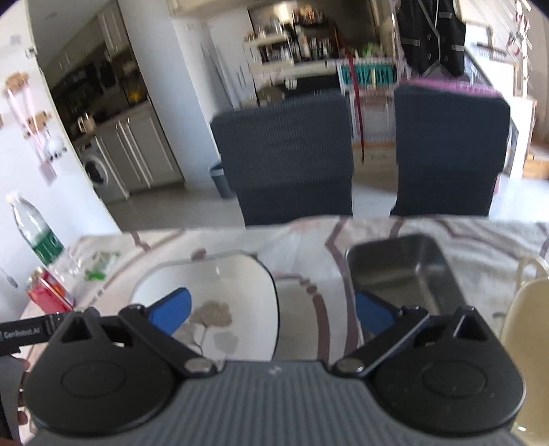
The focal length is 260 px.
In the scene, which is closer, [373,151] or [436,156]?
[436,156]

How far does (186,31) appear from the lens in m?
1.408

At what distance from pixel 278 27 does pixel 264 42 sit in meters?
0.148

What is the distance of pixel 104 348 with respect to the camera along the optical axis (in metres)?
0.054

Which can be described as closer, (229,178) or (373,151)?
(229,178)

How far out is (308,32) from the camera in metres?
1.355

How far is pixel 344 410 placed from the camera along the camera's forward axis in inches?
1.62

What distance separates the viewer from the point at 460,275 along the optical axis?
0.806ft

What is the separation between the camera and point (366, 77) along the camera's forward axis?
1347mm

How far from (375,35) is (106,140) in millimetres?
2666

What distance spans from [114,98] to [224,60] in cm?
134.5

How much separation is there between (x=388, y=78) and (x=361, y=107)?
0.288 m

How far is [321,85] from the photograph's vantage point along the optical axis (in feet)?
4.958

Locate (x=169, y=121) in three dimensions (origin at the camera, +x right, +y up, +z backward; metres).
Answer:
(-0.860, 0.929, -1.850)

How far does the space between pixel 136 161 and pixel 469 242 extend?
263.1 cm

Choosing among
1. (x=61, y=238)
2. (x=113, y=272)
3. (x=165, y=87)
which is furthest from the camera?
(x=165, y=87)

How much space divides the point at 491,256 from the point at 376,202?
132.1 centimetres

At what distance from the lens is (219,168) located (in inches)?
76.74

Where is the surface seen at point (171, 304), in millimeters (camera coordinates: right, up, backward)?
(-45, -31, -103)

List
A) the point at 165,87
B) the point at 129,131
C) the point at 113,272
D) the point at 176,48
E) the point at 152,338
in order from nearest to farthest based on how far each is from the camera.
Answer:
the point at 152,338, the point at 113,272, the point at 176,48, the point at 165,87, the point at 129,131

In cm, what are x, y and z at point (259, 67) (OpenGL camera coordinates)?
(-10.1, 117.3, -153.6)

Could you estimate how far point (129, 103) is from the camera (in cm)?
187.0

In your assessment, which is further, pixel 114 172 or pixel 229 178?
pixel 114 172
